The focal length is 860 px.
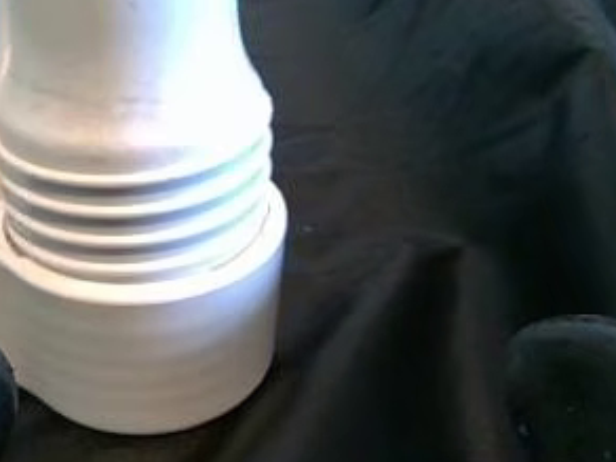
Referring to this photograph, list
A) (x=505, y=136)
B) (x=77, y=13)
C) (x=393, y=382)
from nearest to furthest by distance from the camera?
(x=77, y=13) → (x=393, y=382) → (x=505, y=136)

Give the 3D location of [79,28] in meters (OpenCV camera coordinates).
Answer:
(-0.030, -0.026, 0.109)

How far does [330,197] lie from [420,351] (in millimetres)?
62

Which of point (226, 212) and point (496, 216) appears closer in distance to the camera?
point (226, 212)

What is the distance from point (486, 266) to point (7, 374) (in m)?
0.11

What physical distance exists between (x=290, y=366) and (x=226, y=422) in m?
0.02

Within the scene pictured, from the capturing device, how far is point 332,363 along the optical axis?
15.1 cm

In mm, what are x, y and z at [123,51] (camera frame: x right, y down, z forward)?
(-24, -23, 110)

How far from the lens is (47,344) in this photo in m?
0.13

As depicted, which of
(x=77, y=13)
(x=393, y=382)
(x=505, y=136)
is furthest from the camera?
(x=505, y=136)

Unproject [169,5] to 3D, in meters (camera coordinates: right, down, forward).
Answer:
(-0.018, -0.029, 0.110)

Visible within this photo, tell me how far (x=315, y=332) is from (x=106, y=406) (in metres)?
0.04

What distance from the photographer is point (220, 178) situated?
12.1 cm

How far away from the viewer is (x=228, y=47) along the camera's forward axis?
0.12 meters

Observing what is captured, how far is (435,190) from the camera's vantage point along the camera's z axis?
0.689ft

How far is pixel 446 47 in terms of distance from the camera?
278 millimetres

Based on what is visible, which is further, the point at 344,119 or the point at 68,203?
the point at 344,119

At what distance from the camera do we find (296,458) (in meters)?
0.13

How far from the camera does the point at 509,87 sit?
9.80 inches

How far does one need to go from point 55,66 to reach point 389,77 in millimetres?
169

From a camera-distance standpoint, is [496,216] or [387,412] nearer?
[387,412]

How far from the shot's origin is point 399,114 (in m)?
0.25

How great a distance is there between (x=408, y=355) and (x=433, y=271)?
2.8 centimetres
